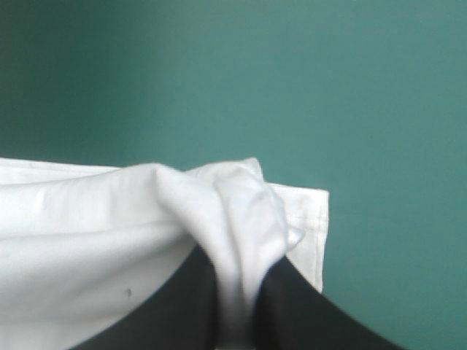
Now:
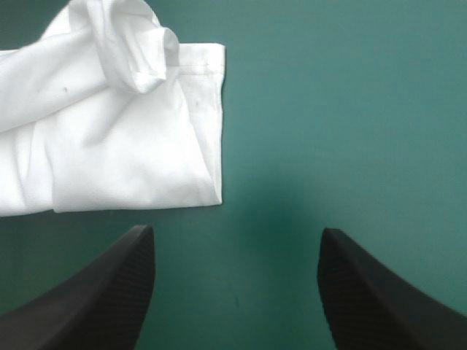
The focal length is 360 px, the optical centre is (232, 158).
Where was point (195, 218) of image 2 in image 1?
out of view
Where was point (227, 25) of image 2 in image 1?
[333, 166]
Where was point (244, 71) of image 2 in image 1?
[354, 231]
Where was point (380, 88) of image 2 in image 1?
out of view
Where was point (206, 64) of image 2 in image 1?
[303, 217]
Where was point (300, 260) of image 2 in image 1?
out of view
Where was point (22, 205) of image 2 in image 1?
out of view
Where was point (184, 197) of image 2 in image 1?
out of view
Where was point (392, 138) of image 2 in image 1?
out of view
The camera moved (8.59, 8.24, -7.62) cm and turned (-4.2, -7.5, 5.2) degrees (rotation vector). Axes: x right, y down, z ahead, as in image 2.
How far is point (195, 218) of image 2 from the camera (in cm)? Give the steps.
Match in image 1: out of view, so can't triangulate
Depth ≈ 25.8 cm
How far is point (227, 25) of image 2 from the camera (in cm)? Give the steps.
Match in image 1: (333, 166)
Lens distortion: small
Corrected for the turn = (333, 166) rotated by (4.2, 7.5, -5.2) degrees = (385, 127)
Parallax in x = 385 - 227 = 158 px
Pixels from centre = 385 - 232 = 153 px
Depth = (focal length × move right - pixels from centre × move ahead) / parallax = (360 × 8.59 - 153 × (-7.62)) / 158 = (3092.4 - (-1165.86)) / 158 = 4258.26 / 158 = 27.0 cm
